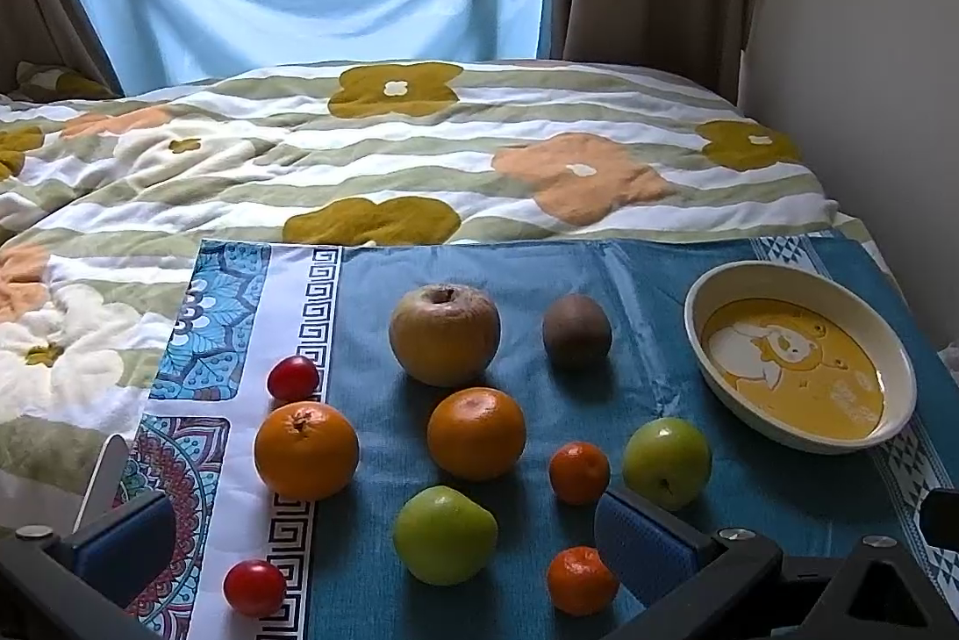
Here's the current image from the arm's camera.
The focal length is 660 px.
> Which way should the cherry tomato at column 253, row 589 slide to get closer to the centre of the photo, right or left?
Right.
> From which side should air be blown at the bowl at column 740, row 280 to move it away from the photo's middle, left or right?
Left.
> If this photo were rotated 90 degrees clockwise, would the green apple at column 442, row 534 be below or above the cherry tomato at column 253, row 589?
Below.
